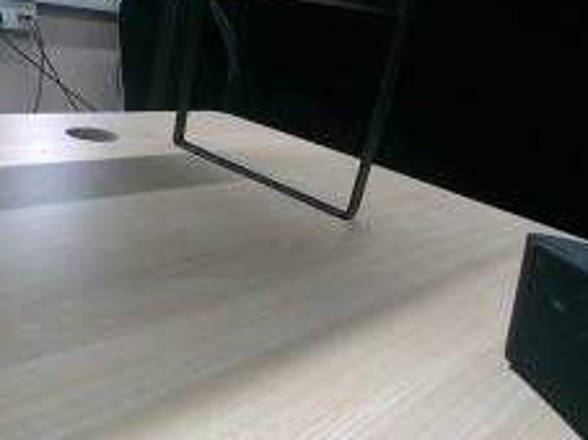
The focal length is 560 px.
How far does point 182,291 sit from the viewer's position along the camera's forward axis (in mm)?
322

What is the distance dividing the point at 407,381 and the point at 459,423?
0.101ft

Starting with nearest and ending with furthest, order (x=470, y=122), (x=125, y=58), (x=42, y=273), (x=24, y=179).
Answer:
1. (x=42, y=273)
2. (x=24, y=179)
3. (x=470, y=122)
4. (x=125, y=58)

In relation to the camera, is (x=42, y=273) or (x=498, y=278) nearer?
(x=42, y=273)

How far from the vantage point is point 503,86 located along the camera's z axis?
1191 mm

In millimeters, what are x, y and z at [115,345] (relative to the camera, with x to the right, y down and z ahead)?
(-85, 60, 257)

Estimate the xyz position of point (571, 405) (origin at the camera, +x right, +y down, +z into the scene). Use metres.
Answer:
(0.044, 0.030, 0.099)

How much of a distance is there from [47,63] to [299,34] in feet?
2.813

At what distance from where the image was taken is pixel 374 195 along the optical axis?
2.006ft

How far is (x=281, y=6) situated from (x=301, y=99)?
0.251m

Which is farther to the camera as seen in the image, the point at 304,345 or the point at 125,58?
the point at 125,58

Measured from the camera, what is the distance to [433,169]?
1294mm

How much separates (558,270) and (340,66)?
136.2 centimetres

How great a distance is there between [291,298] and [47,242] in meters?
0.159

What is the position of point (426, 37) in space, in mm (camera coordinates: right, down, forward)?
(277, -393, 1267)

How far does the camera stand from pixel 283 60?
4.928ft

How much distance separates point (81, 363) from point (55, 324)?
0.034 metres

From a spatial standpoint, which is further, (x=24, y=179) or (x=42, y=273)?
(x=24, y=179)

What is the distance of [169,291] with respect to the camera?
31.9 cm

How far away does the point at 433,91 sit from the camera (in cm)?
127.3

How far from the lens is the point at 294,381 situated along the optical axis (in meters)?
0.266

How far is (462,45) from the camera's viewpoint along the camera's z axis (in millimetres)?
1225

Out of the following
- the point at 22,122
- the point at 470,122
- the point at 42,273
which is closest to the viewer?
the point at 42,273
